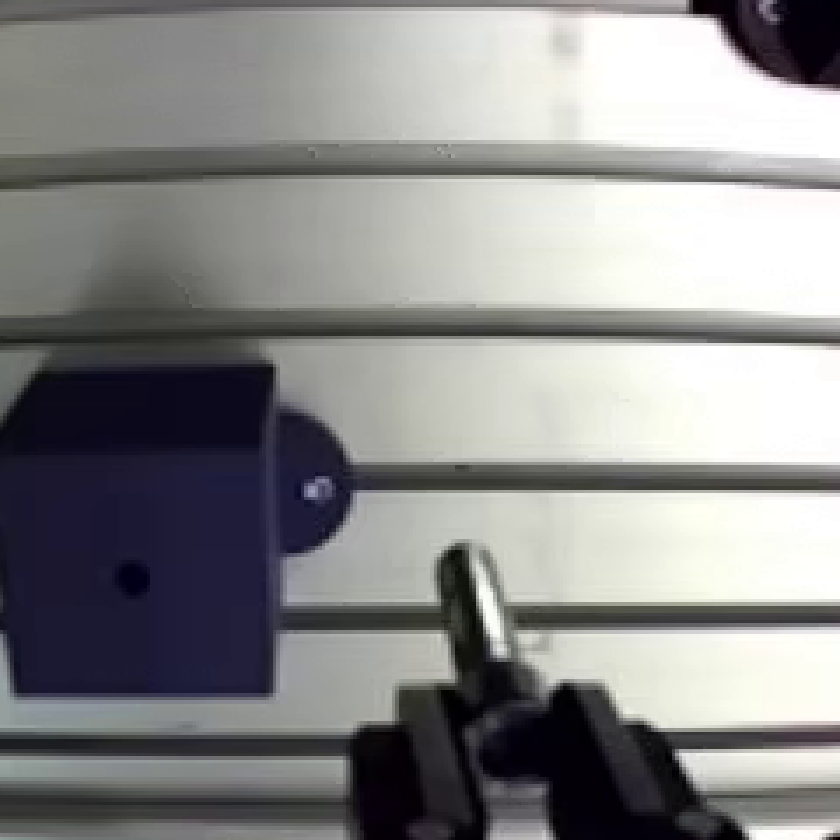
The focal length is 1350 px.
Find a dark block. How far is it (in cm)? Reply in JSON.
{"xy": [124, 484], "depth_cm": 34.6}
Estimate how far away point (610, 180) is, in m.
0.369
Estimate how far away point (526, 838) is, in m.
0.472
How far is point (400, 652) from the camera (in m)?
0.448
